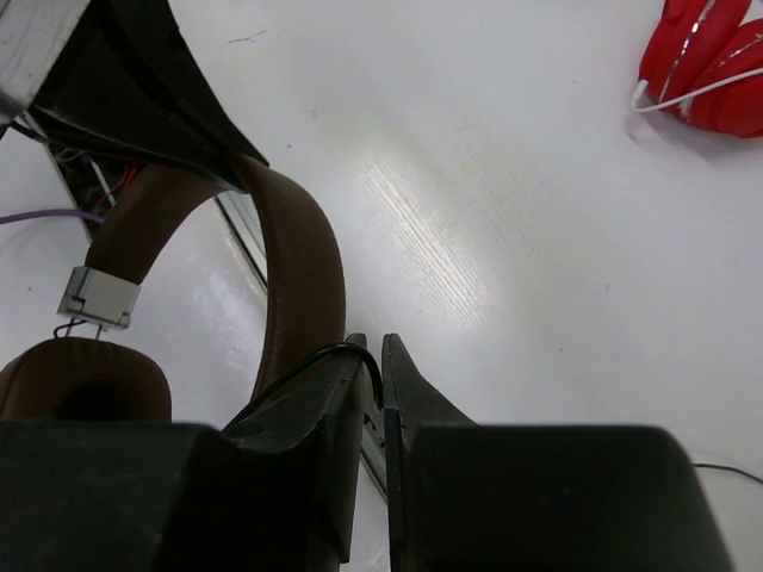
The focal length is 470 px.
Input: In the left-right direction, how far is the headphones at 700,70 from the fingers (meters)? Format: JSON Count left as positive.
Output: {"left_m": -0.223}
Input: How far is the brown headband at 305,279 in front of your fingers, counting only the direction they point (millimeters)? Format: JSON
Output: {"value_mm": 22}
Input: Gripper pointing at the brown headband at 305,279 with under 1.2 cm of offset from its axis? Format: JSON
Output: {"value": false}
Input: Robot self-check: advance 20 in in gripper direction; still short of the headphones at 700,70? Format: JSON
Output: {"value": false}
